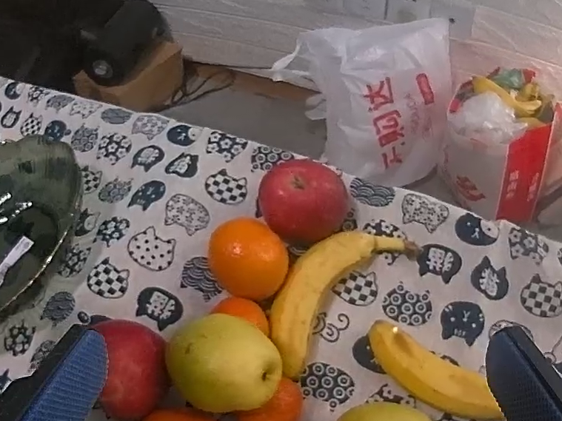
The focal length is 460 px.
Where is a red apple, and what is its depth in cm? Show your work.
Position in the image: (303, 200)
Opposite edges: (283, 161), (322, 238)
Apparent size = sqrt((322 - 283)**2 + (238 - 161)**2) = 86 px
Actual size ~ 7.0 cm
Depth = focal length * actual size / apparent size = 460 * 7.0 / 86 = 37.4 cm
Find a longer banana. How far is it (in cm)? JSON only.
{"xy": [323, 263], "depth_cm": 35.5}
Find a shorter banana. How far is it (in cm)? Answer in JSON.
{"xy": [455, 391], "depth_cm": 29.3}
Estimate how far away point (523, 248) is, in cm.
36.4
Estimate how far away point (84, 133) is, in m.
0.49
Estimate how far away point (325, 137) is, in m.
1.00
